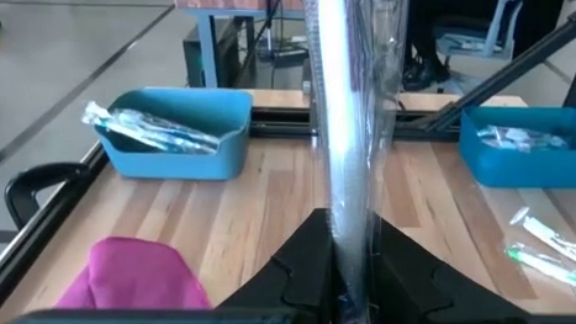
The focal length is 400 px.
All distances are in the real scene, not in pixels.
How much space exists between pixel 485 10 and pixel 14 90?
10.605 feet

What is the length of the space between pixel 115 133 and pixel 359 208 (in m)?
0.526

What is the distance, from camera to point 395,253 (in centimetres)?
7.9

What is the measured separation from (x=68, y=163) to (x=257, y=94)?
361mm

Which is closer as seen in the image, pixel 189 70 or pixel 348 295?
pixel 348 295

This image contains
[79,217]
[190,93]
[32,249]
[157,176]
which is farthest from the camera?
[190,93]

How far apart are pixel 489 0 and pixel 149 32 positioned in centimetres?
308.9

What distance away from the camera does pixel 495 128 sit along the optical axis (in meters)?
0.516

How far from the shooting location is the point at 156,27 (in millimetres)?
4126

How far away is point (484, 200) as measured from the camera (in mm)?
525

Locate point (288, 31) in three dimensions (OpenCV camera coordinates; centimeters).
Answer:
(0.3, -96.4, 295.5)

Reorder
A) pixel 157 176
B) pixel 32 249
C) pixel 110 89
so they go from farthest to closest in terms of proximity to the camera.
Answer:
pixel 110 89, pixel 157 176, pixel 32 249

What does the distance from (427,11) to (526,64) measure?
2.046 m

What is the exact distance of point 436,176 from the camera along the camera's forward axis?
1.878 feet

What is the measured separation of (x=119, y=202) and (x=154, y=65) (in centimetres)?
301.5

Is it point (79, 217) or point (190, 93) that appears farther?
point (190, 93)

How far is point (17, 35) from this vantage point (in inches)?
156.40

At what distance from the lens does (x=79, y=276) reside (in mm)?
409

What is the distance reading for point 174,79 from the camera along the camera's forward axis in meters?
3.063

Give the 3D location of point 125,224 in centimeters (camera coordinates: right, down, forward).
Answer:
(-19.9, 7.7, 49.7)

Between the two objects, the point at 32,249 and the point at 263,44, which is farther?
the point at 263,44

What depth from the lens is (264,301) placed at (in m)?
0.061

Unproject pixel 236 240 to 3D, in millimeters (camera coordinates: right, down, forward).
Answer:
(-60, 93, 473)
